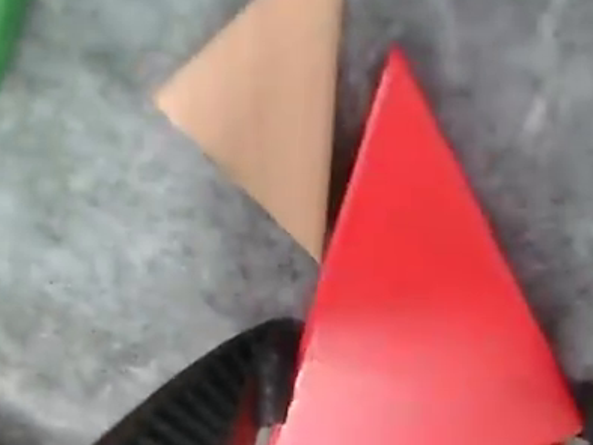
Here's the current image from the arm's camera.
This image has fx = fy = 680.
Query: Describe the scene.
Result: A bright red triangular piece lies in front of a tan triangular piece over a mottled grey surface. A black ribbed gripper finger reaches in from the bottom, and a bit of something green shows in the top left corner.
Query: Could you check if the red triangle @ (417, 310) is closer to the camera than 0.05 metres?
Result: no
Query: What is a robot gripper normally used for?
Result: It is used for grasping and holding objects.
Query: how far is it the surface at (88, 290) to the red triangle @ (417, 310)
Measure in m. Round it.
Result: approximately 0.06 metres
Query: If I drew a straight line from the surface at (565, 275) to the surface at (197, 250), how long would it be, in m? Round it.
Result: approximately 0.06 metres
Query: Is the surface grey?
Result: Yes, the surface is a mottled grey.
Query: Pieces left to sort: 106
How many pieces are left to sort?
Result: There are 106 pieces left to sort.
